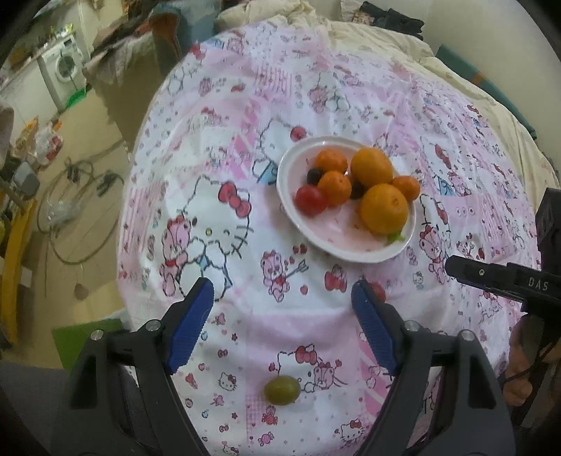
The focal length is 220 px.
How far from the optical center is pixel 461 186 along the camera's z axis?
31.5 centimetres

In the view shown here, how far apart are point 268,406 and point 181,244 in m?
0.184

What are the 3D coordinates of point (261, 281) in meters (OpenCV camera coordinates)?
(-0.020, 0.056, 0.210)

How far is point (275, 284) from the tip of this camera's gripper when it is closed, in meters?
0.086

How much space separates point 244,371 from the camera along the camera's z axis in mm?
164

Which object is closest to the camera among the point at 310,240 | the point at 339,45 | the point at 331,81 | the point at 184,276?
the point at 184,276

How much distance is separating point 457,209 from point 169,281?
1.485 ft

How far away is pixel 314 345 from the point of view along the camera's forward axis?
7.52 inches

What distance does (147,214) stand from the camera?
238 millimetres

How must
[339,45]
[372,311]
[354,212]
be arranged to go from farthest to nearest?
[339,45]
[354,212]
[372,311]

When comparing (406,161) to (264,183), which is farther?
(406,161)

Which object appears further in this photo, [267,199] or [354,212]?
[354,212]

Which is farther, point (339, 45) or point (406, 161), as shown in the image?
point (339, 45)

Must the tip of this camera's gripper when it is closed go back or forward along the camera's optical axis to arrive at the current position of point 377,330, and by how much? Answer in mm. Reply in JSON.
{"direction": "back", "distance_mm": 52}

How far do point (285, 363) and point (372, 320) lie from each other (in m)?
0.133

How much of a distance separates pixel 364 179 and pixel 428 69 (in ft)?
3.767

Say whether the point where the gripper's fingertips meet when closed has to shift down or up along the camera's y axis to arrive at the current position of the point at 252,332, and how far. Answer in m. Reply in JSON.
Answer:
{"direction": "down", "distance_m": 0.065}

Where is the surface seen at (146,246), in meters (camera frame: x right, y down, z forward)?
(-0.156, 0.025, 0.213)

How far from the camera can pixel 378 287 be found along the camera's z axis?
0.759 ft

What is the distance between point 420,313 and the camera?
211mm

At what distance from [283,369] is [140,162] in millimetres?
338

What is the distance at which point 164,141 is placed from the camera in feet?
0.963

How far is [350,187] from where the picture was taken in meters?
0.254

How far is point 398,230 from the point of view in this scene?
237mm

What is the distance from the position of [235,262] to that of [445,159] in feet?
1.472

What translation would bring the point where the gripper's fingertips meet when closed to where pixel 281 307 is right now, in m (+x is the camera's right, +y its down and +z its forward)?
(0.000, 0.046, 0.072)

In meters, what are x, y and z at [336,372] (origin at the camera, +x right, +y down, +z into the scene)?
(0.055, 0.150, 0.178)
